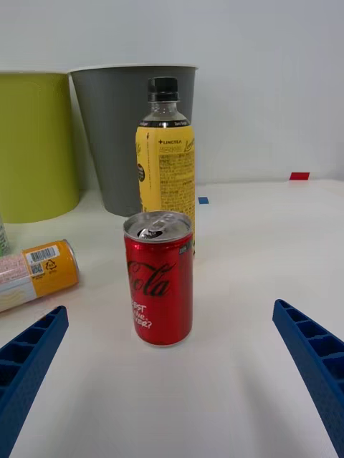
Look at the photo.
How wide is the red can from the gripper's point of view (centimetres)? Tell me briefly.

About 4.9 centimetres.

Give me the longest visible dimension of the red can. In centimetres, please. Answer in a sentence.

I make the red can about 11.0 centimetres.

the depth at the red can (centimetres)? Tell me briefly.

Approximately 20.1 centimetres.

